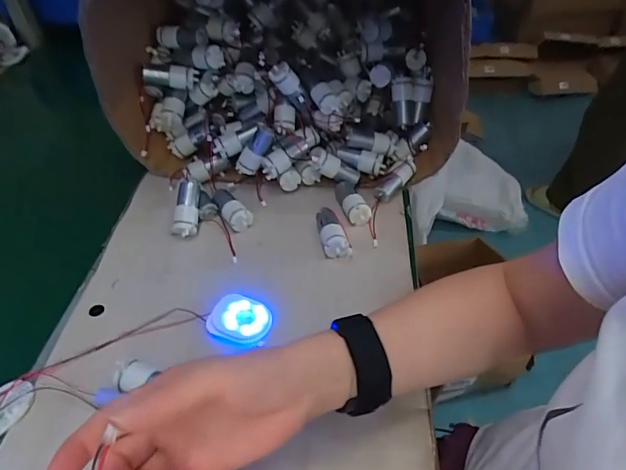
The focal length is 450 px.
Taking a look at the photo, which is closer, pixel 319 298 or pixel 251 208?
pixel 319 298

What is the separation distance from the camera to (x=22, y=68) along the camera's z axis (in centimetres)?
91.8

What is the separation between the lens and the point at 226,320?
1.399 feet

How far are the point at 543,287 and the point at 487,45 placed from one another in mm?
2227

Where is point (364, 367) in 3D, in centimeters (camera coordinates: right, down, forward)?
(3.5, 8.8, 30.0)

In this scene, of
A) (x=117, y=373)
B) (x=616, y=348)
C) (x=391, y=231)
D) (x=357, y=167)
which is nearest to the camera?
(x=616, y=348)

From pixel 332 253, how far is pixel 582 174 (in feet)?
3.824

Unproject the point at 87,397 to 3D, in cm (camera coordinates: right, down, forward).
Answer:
(-18.2, 13.1, 37.3)

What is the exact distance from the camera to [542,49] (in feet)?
7.296

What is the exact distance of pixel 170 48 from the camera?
56.4 centimetres

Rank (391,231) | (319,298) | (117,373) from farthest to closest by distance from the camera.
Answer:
(391,231), (319,298), (117,373)

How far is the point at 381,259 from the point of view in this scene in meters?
0.494

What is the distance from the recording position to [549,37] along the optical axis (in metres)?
2.279

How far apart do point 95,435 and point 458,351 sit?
0.236 metres

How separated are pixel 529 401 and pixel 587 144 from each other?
43.98 inches

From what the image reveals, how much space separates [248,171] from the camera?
1.833 ft

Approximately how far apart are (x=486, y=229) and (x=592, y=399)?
1.487 metres

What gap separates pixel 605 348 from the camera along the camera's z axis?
211 millimetres

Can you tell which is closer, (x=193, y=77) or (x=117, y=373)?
(x=117, y=373)

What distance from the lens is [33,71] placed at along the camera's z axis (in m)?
0.971

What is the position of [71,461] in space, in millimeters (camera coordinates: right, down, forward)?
(-123, 115, 236)

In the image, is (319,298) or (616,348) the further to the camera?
(319,298)

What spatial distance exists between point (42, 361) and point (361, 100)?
0.447 m
